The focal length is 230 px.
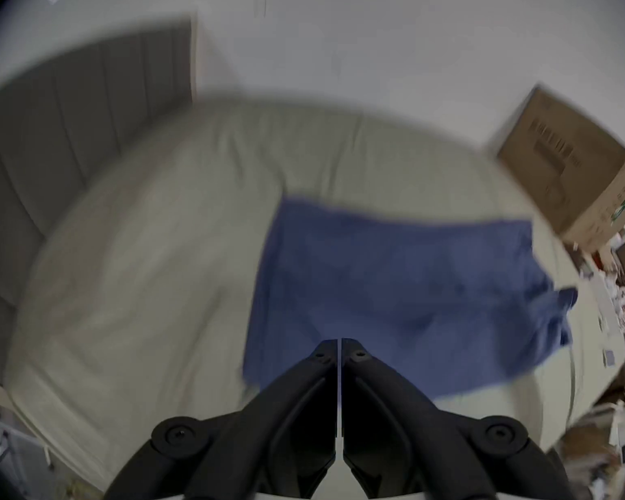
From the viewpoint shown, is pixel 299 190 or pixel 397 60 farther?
pixel 397 60

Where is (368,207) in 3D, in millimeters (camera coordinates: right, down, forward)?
(99, -76, 398)

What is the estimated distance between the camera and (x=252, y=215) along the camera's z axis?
350 millimetres

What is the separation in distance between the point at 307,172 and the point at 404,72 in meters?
0.716

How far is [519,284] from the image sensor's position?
33.7 centimetres

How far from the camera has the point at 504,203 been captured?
522 mm

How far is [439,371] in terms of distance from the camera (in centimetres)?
24.2

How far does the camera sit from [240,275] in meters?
0.289

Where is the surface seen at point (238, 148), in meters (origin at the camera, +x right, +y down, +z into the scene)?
(-0.166, -0.220, 0.462)

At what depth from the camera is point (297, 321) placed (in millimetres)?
264

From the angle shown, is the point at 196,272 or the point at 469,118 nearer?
the point at 196,272

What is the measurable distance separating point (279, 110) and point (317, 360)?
0.712 m

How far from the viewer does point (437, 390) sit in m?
0.228

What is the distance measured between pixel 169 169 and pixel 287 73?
666 millimetres

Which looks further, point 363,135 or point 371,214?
point 363,135

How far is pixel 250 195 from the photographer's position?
1.233ft

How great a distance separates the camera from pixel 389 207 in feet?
1.334

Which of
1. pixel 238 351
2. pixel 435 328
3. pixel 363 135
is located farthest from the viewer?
pixel 363 135

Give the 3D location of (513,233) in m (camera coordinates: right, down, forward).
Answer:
(0.473, -0.037, 0.407)

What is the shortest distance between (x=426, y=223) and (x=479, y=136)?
0.918 meters

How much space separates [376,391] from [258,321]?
0.213 m

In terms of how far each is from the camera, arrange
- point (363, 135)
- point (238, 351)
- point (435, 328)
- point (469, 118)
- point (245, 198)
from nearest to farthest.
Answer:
1. point (238, 351)
2. point (435, 328)
3. point (245, 198)
4. point (363, 135)
5. point (469, 118)

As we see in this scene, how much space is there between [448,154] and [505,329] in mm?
588
